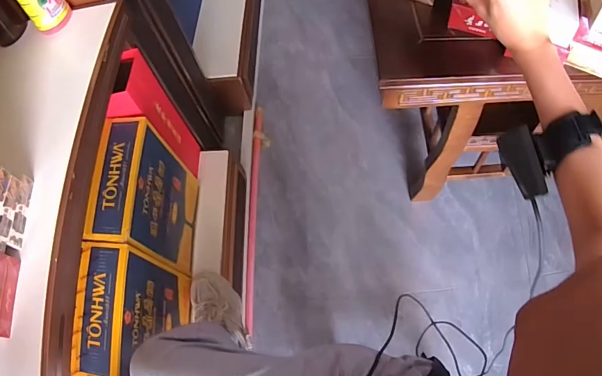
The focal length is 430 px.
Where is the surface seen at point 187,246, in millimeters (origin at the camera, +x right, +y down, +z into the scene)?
(-254, 135, 938)

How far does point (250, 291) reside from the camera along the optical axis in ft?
3.704

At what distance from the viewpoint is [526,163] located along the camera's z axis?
355mm

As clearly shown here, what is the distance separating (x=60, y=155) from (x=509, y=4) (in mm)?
552

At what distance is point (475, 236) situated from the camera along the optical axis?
112.6 centimetres

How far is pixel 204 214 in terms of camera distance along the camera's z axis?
1014 mm

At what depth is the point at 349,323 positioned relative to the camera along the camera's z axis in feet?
3.540

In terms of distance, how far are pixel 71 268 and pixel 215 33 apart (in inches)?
37.02

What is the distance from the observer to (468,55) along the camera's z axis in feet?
1.877

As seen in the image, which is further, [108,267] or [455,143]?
[455,143]

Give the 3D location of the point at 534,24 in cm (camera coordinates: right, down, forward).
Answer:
(22.4, -14.9, 34.1)

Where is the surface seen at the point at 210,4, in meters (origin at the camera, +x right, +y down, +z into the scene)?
(-0.300, -0.591, 1.277)

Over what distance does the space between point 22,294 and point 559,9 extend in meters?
0.759

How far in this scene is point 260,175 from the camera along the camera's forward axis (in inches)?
49.43

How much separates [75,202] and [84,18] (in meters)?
0.309

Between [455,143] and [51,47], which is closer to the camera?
[51,47]

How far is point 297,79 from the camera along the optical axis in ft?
4.489

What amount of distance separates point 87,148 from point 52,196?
8.6 cm

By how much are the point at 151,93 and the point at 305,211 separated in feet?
1.883

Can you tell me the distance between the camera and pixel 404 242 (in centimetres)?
115.5
